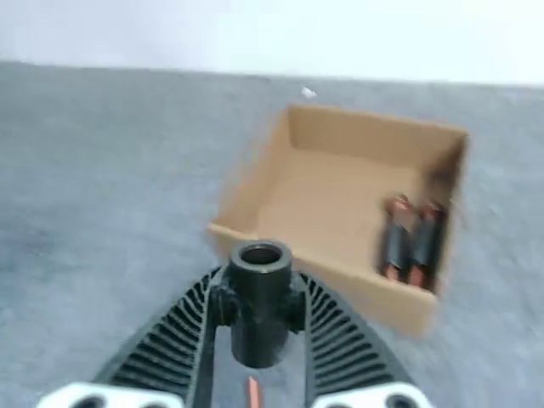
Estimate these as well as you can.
1. Which one is less deep in the scene, the surface at column 363, row 23 or the short black cylindrical sleeve at pixel column 259, row 326?
A: the short black cylindrical sleeve at pixel column 259, row 326
B: the surface at column 363, row 23
A
2. Is the surface at column 445, row 346 in excess of 6 inches from the lens?
A: No
B: Yes
B
3. Report the depth value at the surface at column 178, row 95.
A: 41 inches
B: 19 inches
B
4. What's the distance to the surface at column 112, row 215 from the camera position?
A: 14 inches
B: 31 inches
A
5. what is distance of the surface at column 260, row 14 to the camera
A: 9 inches
B: 17 inches
C: 4 inches
D: 34 inches
B
6. How much more distant than the surface at column 461, row 183 is the surface at column 57, row 94?
A: 11 inches
B: 19 inches
A
